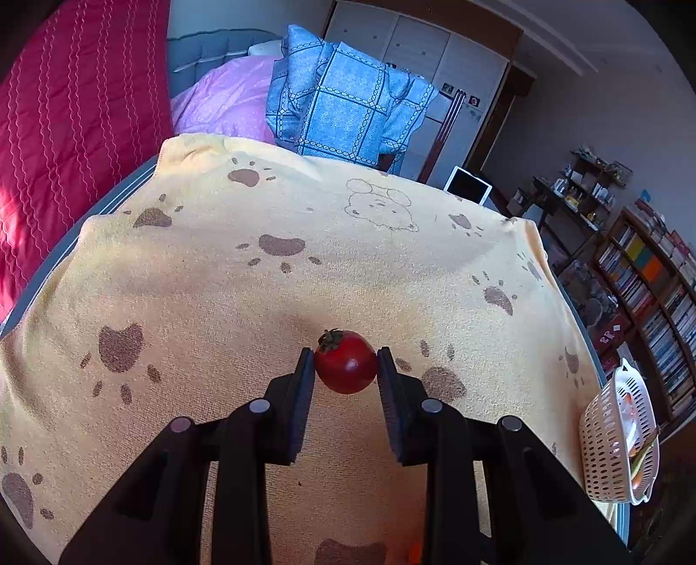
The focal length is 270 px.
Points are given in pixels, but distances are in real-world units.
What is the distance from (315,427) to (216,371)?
0.231ft

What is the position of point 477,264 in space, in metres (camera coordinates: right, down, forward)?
(0.165, -0.028, 0.307)

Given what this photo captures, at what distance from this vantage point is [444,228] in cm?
35.4

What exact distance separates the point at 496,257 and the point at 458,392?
234mm

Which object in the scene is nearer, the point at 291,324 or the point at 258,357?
the point at 258,357

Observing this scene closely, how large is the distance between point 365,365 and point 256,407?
0.179 ft

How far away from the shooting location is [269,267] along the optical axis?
207 mm

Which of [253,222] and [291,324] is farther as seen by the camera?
[253,222]

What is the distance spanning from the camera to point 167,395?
0.417 ft

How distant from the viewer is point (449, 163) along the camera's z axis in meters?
3.225

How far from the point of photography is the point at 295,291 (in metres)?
0.198

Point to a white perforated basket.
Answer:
[618, 439]

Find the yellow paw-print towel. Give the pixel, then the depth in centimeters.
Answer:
(218,283), 18.4 centimeters

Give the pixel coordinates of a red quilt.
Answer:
[78, 109]

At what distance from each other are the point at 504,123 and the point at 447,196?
5444 millimetres

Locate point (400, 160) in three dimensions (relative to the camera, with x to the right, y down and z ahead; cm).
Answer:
(17.0, -39.3, 75.1)

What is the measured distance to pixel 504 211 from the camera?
311.1 cm

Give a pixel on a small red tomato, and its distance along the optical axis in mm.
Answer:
[346, 370], 113 mm

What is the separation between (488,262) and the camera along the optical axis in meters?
0.319

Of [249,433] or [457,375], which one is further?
[457,375]

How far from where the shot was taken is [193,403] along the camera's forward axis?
0.428 ft
